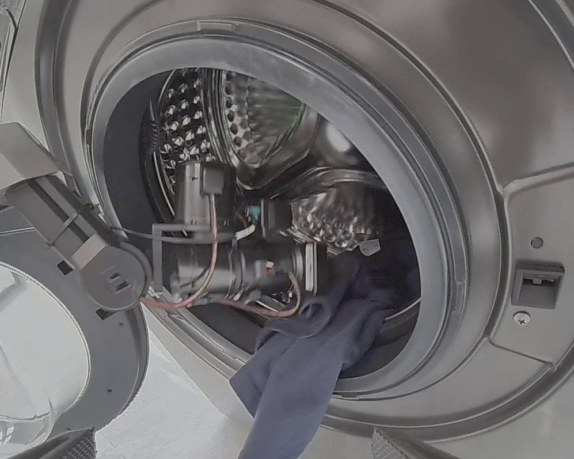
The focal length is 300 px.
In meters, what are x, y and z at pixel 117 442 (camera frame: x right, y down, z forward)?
(-0.429, 0.554, 0.570)

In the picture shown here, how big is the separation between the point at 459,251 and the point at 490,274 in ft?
0.063

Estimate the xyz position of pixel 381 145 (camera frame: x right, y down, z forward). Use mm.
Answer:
(38, -34, 120)

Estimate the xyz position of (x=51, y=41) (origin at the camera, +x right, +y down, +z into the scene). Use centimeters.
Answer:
(-16.2, -14.9, 16.2)

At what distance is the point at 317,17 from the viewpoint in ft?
0.345

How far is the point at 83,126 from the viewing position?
0.706ft

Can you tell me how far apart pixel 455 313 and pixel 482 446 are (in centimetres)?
14.2

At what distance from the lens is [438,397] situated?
185 millimetres

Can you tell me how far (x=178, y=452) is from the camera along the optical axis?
1.710ft

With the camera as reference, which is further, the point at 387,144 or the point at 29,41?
the point at 29,41

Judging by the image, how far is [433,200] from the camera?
0.122m

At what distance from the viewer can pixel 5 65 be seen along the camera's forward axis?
19.7 centimetres

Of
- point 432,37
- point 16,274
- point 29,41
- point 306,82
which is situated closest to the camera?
point 432,37

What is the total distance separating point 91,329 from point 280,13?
38.2cm

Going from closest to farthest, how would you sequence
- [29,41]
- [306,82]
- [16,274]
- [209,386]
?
[306,82]
[29,41]
[16,274]
[209,386]

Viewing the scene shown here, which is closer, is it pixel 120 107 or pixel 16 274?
pixel 120 107

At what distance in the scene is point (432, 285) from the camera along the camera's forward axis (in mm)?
142

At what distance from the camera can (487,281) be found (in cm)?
12.9

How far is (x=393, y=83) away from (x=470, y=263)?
0.083 metres

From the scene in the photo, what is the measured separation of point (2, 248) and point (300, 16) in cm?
36.7

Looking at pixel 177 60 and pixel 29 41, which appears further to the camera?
pixel 29 41

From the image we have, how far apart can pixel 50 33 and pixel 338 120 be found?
0.697 feet

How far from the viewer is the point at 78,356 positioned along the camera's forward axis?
30.8cm
